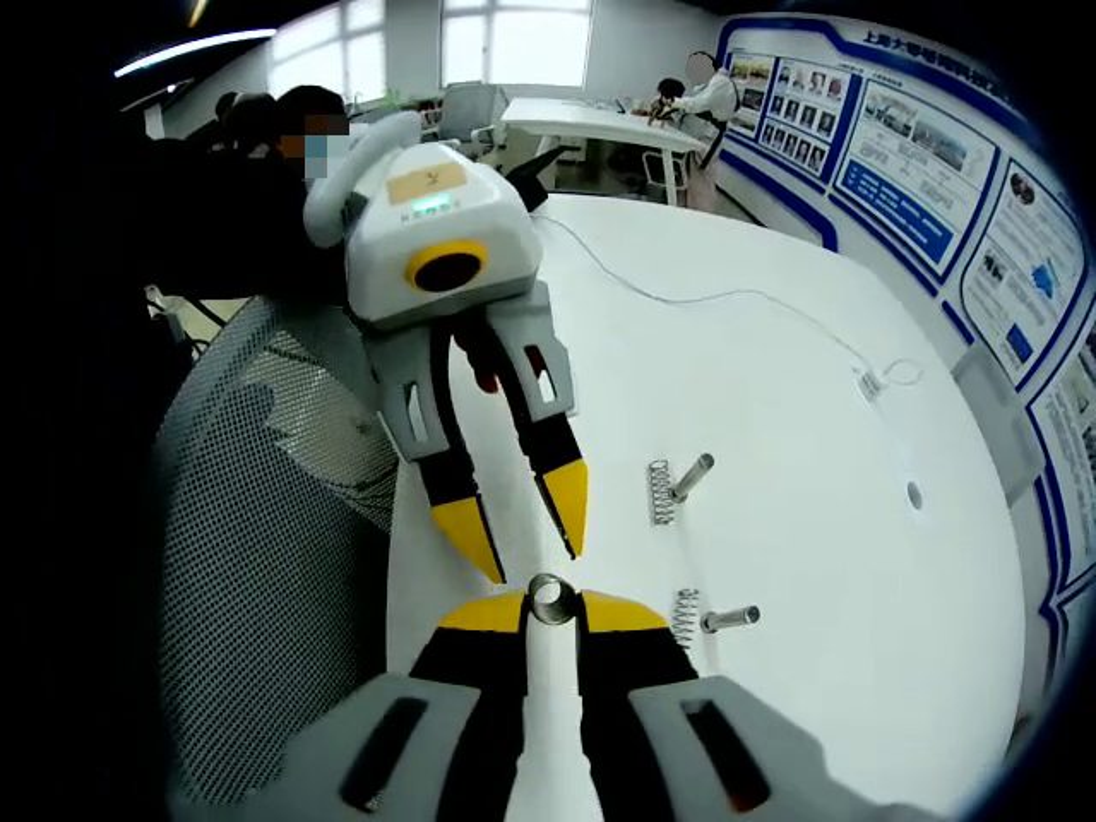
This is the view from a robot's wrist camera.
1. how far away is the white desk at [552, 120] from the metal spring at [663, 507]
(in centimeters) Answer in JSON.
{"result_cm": 196.4}
